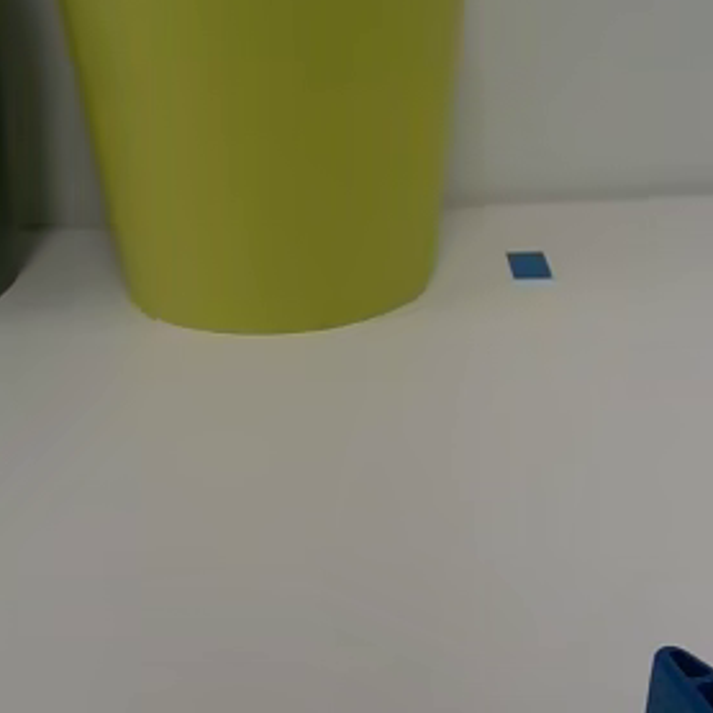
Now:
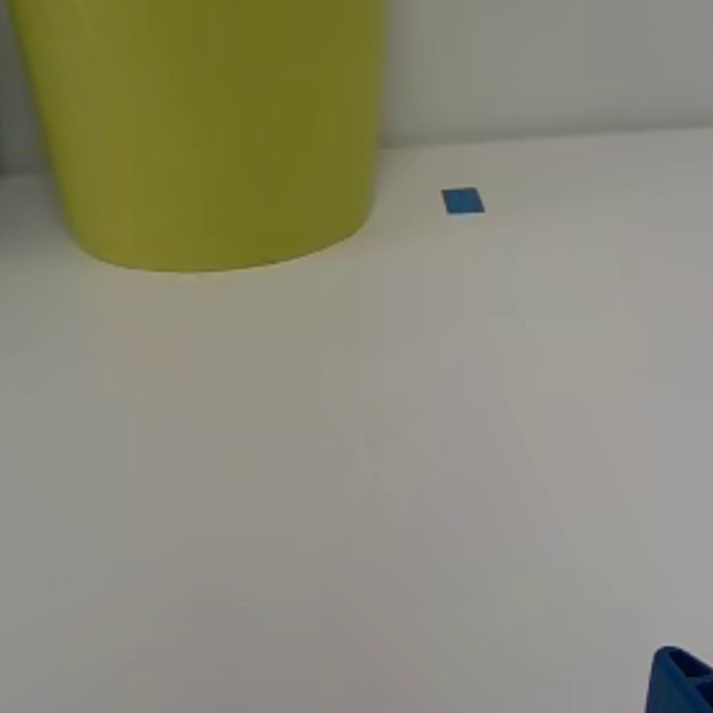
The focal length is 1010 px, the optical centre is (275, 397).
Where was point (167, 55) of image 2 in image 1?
[231, 115]
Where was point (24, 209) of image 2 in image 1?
[80, 262]
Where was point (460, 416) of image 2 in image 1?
[525, 498]
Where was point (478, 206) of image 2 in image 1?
[544, 271]
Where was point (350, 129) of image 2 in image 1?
[414, 192]
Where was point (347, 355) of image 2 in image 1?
[407, 427]
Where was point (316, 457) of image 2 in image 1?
[373, 538]
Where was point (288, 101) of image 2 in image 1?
[352, 163]
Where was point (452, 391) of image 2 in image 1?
[517, 470]
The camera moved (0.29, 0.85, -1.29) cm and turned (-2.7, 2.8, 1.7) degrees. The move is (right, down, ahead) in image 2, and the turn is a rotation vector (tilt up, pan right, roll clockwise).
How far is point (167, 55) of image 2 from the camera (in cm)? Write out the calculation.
In image 1: (231, 115)
Lens distortion: small
Corrected for the turn = (231, 115) rotated by (2.7, -2.8, -1.7) degrees = (171, 64)
Shift in y = 64 - 55 = 9 px, too small to triangulate
Depth by eye ≈ 41.2 cm
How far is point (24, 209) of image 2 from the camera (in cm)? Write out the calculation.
In image 1: (80, 262)
Lens distortion: small
Corrected for the turn = (80, 262) rotated by (2.7, -2.8, -1.7) degrees = (22, 218)
Shift in y = 218 - 209 = 9 px, too small to triangulate
Depth by eye ≈ 56.5 cm
